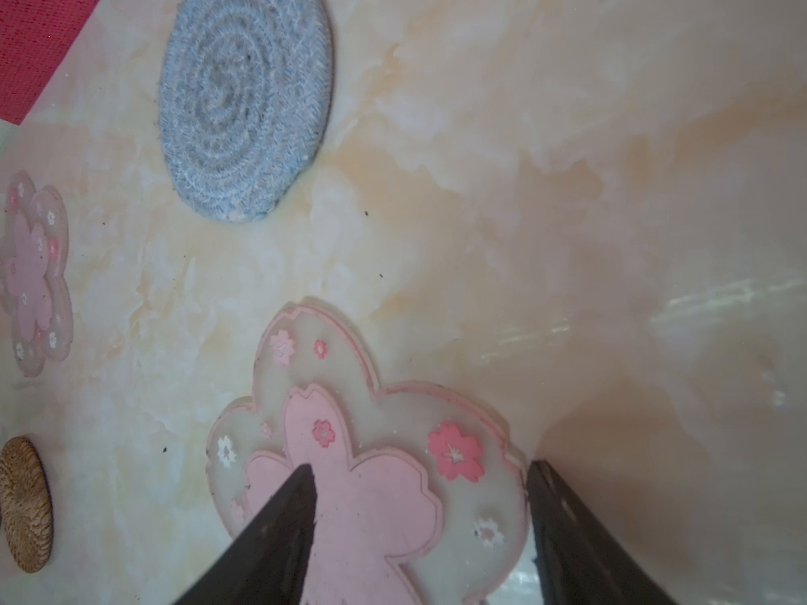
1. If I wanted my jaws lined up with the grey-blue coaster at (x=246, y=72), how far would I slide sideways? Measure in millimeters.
left 70mm
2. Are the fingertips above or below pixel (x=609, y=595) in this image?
above
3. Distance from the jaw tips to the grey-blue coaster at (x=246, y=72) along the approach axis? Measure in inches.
~3.9in
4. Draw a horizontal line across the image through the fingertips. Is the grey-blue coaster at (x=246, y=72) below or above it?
above
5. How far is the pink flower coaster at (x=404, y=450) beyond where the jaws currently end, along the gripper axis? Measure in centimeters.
~1.9cm
